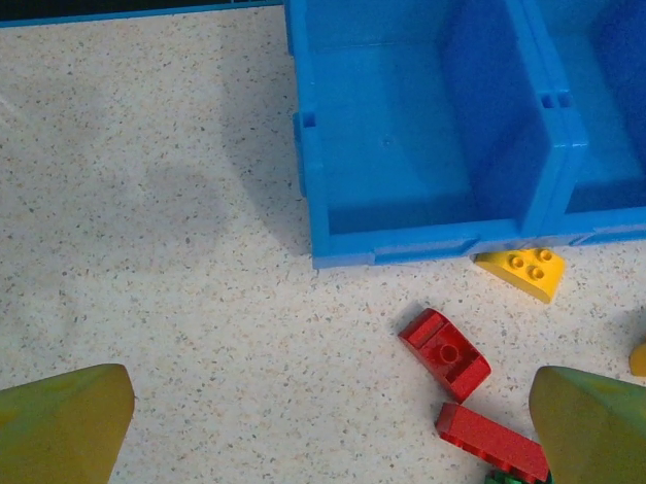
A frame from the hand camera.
Looking at this photo, what's the depth of the wide blue plastic tray at (406, 239)? Measure in cm. Roughly is fine. Just the number.
27
Looking at this photo, what's the depth of the spot at pixel (493, 228)? Measure in cm. Roughly is fine. Just the number.
27
Looking at this photo, what's the depth of the spot at pixel (88, 176)? Measure in cm. Roughly is fine. Just the number.
34
Looking at this photo, what's the depth of the spot at pixel (332, 282)? Measure in cm. Roughly is fine. Just the number.
31
